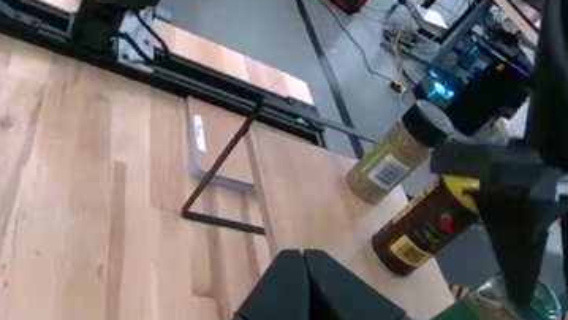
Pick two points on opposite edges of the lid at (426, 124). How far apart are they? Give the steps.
Physical size ~ 3.8 cm
Opposite edges: (412, 137), (442, 111)
Size in pixels = sqrt((442 - 412)**2 + (137 - 111)**2) = 40 px
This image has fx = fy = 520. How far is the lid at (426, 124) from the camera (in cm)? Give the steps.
Depth = focal length * physical size / size in pixels = 520 * 3.8 / 40 = 49.4 cm
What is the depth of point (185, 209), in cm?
59.4
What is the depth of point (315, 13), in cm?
365.0
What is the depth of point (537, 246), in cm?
31.1
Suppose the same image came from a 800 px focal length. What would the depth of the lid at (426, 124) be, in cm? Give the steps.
Depth = focal length * physical size / size in pixels = 800 * 3.8 / 40 = 76.0 cm
